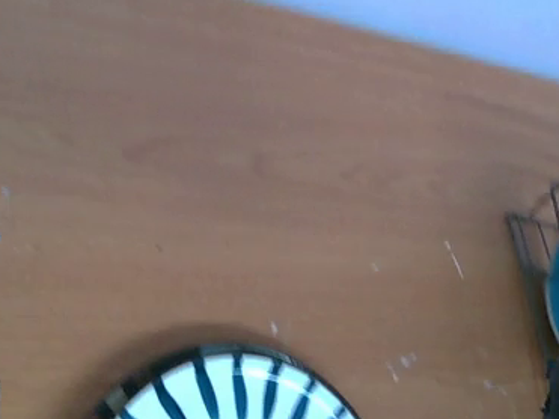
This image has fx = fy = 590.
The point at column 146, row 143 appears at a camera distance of 46.5 cm.
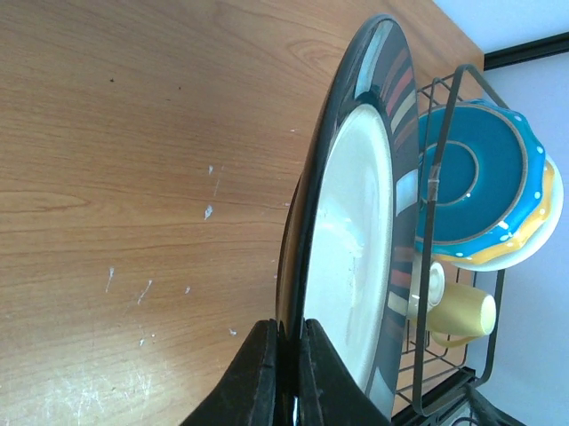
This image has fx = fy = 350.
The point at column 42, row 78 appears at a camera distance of 22.6 cm.
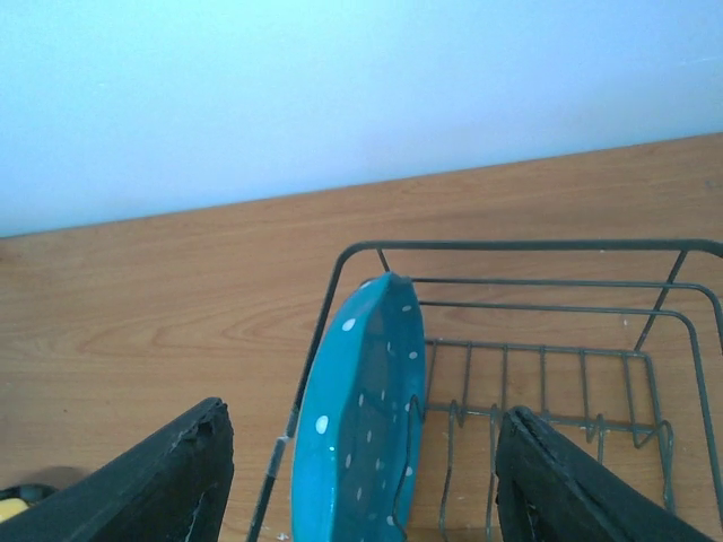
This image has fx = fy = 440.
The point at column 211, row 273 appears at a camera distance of 53.6 cm.
